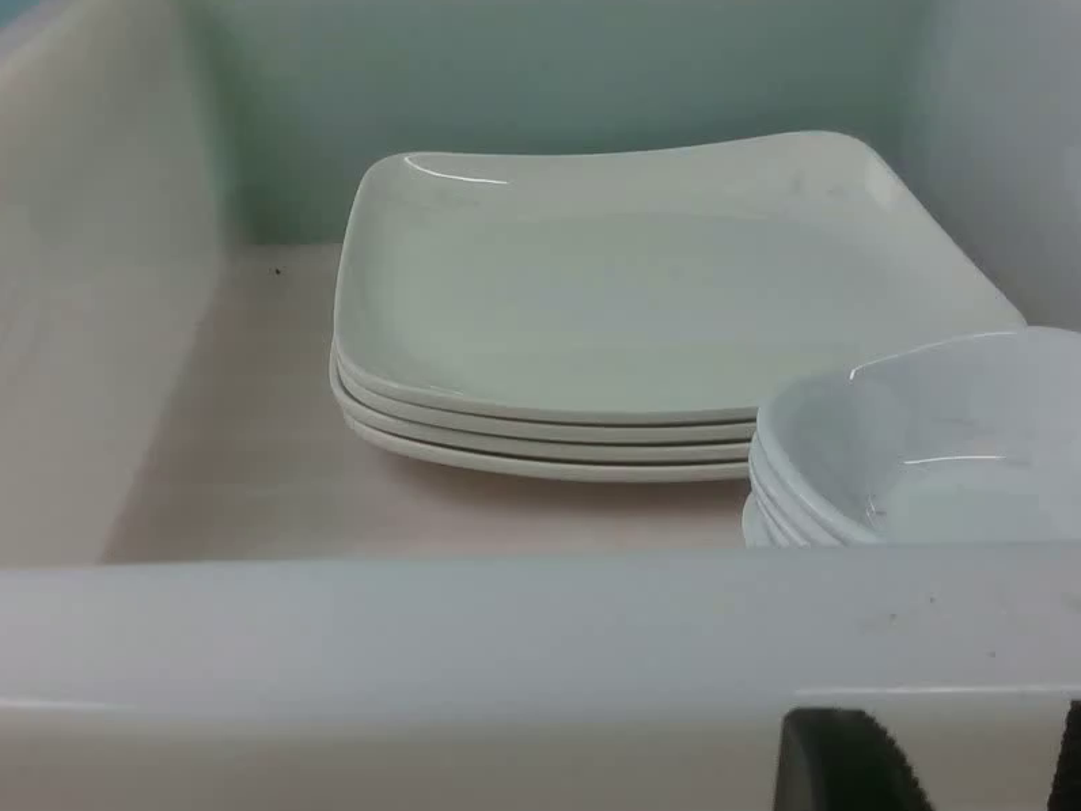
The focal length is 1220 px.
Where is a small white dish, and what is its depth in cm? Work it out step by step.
Location: (595, 291)
Edge pixels: (336, 301), (973, 266)
Size in the image = √((973 - 336)² + (301 - 266)²) = 638 px
True size ≈ 24.3 cm
Distance = focal length · true size / size in the image = 1220 · 24.3 / 638 = 46.5 cm
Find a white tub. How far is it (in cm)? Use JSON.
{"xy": [323, 742], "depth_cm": 13.7}
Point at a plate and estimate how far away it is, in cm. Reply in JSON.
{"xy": [420, 450], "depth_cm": 39.6}
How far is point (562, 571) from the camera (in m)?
0.151
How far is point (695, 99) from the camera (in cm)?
57.3
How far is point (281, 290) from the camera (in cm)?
55.8
